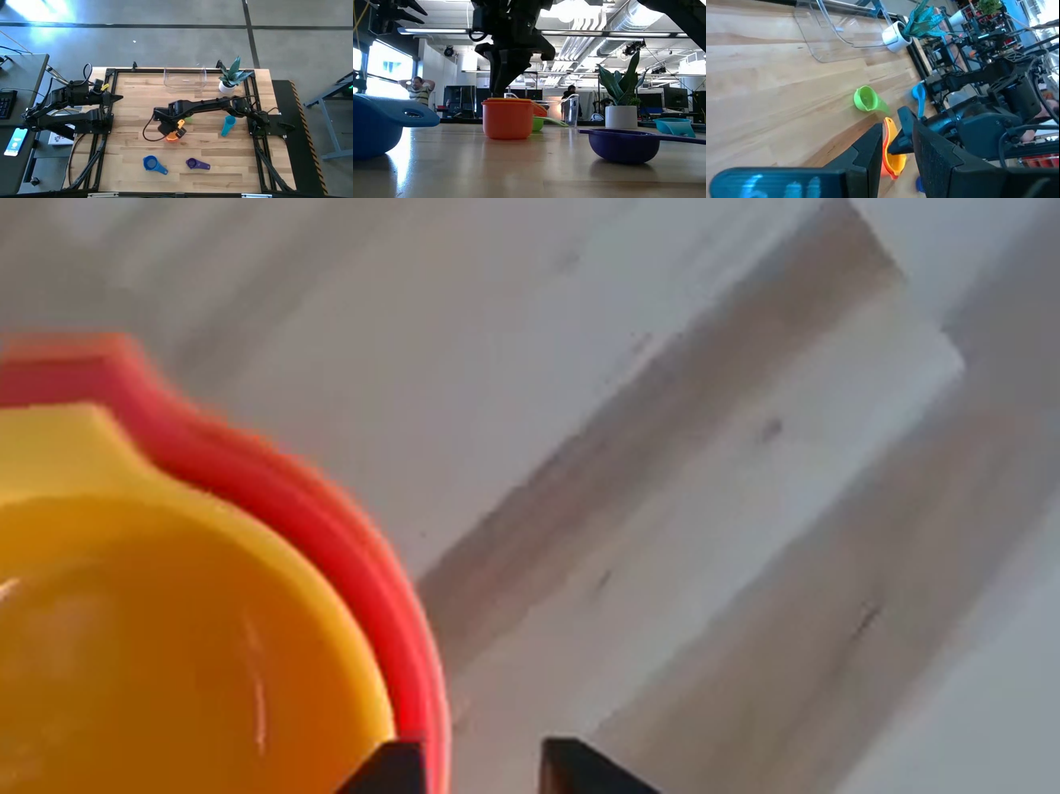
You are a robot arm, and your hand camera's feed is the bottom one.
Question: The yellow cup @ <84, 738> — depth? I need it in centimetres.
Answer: Close to 13.8 cm.

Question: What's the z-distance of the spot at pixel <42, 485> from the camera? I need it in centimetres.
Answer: 10.9 cm from the camera.

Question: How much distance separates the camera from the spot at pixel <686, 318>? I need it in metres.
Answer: Roughly 0.200 m.

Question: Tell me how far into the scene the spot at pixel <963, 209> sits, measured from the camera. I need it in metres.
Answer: Somewhere near 0.218 m.

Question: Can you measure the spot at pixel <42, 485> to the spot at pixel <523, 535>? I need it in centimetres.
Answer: Somewhere around 9.5 cm.

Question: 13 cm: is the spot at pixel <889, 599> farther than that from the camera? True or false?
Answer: True

